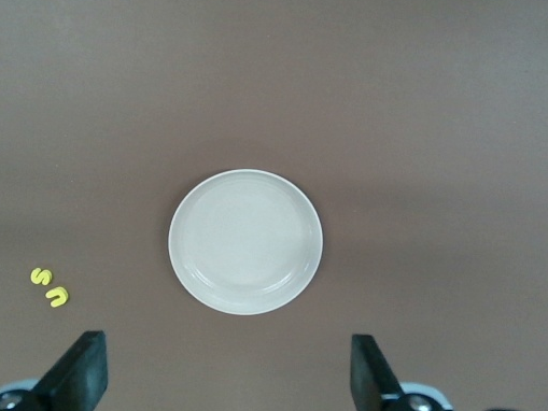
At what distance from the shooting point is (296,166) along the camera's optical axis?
1.776 feet

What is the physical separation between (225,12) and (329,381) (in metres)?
0.53

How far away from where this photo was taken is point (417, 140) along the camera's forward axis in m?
0.54

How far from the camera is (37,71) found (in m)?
0.49

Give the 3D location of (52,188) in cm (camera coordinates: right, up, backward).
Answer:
(-28.8, 2.2, -52.8)

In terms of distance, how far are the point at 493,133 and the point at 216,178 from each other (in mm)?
363

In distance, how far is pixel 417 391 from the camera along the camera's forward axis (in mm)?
637

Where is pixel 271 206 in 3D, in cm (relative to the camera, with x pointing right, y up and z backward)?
(-0.3, 0.0, -54.7)

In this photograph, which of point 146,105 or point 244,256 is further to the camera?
point 244,256

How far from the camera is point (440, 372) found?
24.72 inches

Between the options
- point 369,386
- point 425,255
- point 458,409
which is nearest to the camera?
point 369,386

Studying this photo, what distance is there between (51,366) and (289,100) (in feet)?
1.65

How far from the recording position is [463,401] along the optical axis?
0.64 metres

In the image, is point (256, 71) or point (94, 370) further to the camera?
point (256, 71)

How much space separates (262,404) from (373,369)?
56.2 cm

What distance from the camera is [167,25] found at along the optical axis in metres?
0.49

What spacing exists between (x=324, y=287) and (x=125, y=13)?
0.44 metres

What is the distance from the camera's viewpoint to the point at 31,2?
0.47 meters

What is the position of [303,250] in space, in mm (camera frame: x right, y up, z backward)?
(38, -59, -562)

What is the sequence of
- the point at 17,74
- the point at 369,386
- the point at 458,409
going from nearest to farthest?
the point at 369,386 < the point at 17,74 < the point at 458,409

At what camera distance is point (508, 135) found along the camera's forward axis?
0.55m

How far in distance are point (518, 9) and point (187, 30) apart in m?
0.41
